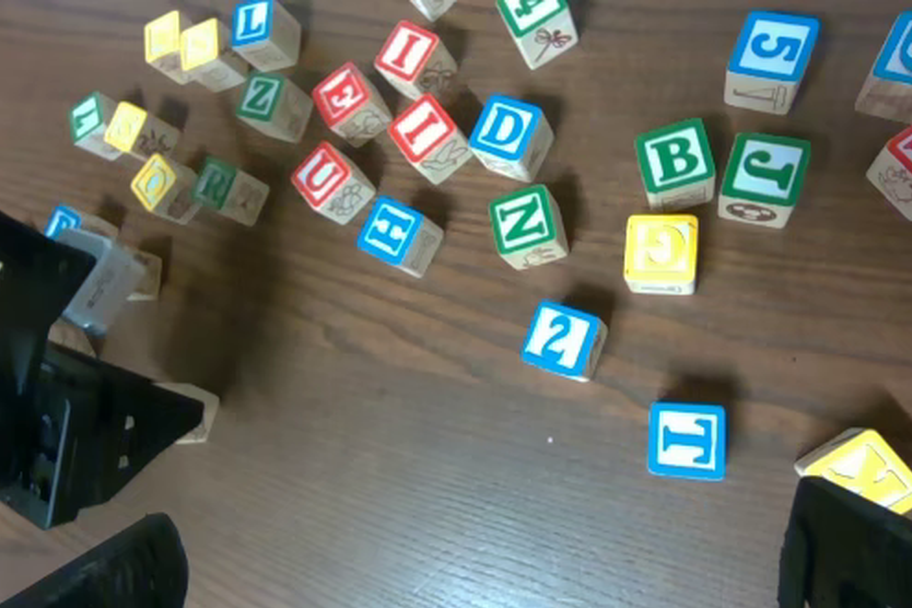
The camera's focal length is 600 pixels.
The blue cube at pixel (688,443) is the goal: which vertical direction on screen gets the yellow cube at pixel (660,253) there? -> Down.
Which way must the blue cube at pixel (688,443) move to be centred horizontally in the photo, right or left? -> Left.
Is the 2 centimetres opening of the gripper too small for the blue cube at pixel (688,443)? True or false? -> True.
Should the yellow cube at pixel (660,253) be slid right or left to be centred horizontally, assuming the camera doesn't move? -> Left.
